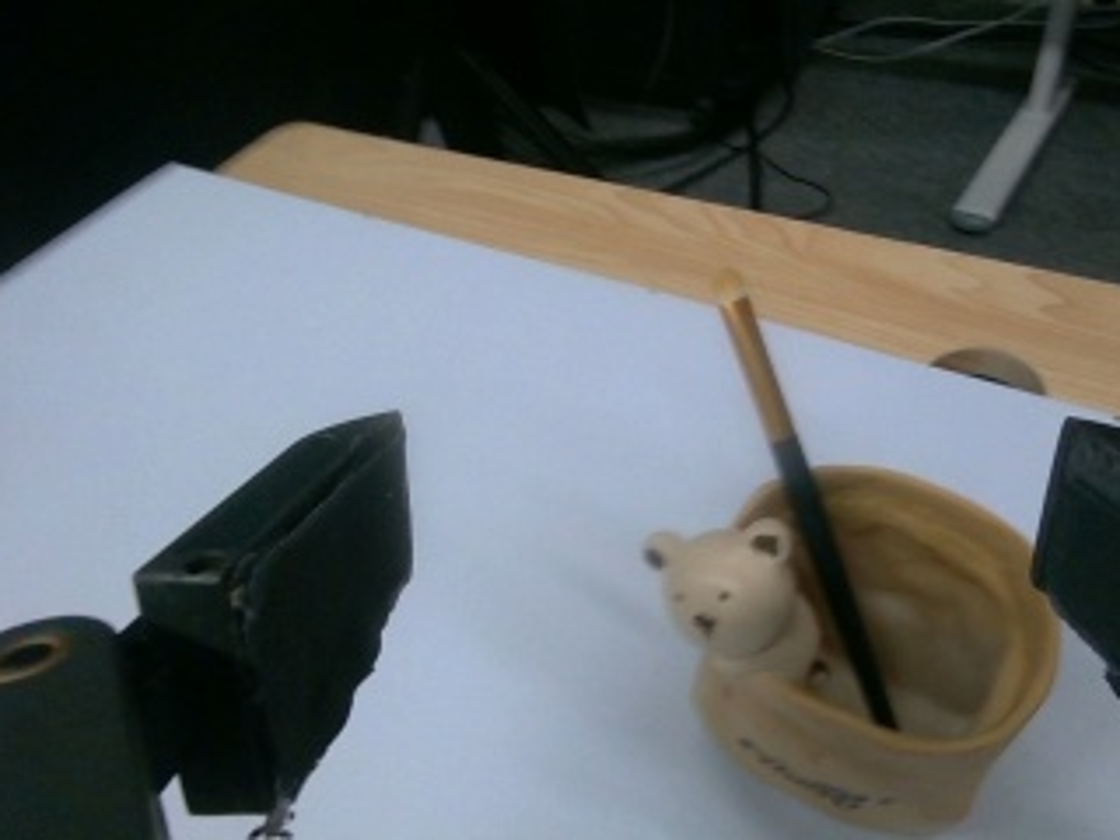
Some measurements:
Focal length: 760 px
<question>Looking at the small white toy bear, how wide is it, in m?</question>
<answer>0.026 m</answer>
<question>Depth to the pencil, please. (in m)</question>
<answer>0.193 m</answer>
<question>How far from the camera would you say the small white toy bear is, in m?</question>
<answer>0.154 m</answer>
